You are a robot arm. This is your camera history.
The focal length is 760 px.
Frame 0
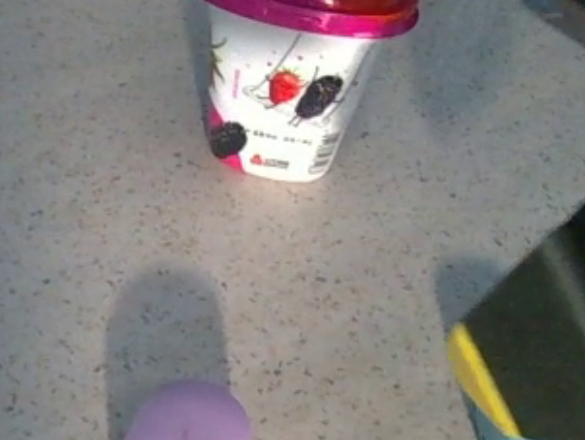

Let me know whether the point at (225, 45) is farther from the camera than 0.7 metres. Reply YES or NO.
NO

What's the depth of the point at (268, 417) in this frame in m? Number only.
0.285

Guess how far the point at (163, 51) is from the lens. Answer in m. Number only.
0.469

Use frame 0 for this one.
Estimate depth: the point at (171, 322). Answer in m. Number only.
0.310

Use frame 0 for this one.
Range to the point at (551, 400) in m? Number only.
0.199

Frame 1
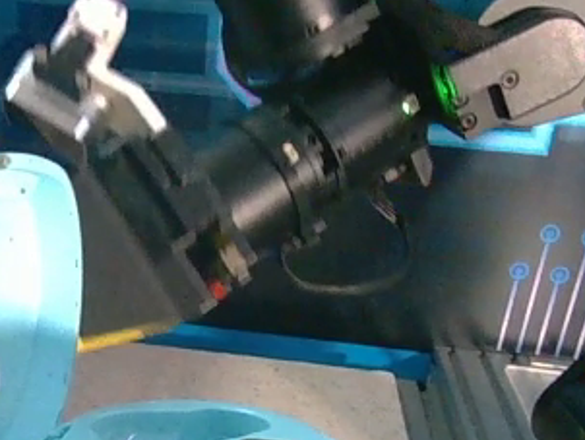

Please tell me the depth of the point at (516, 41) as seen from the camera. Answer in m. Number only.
0.299

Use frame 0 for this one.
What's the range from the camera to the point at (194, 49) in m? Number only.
0.475

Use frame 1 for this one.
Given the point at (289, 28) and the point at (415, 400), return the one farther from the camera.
point at (415, 400)

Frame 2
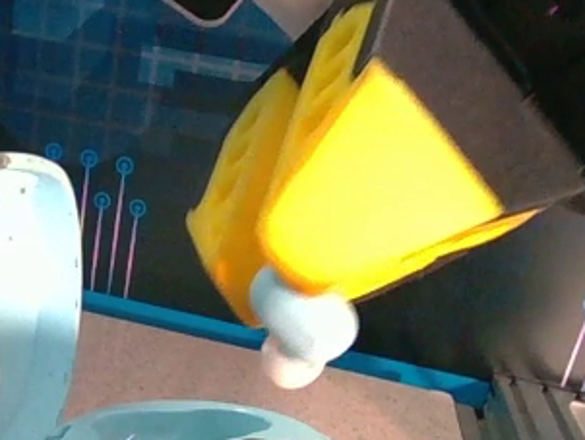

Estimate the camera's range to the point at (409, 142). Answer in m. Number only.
0.131

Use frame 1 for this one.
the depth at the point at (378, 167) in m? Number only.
0.326

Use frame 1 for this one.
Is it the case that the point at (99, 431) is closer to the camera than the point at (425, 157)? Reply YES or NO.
YES

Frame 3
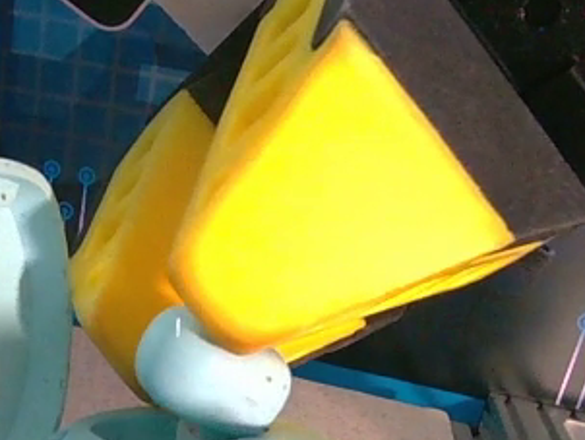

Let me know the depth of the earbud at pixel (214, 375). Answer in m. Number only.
0.090

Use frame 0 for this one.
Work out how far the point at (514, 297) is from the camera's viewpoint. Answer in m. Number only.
0.199

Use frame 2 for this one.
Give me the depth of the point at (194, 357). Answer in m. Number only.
0.644

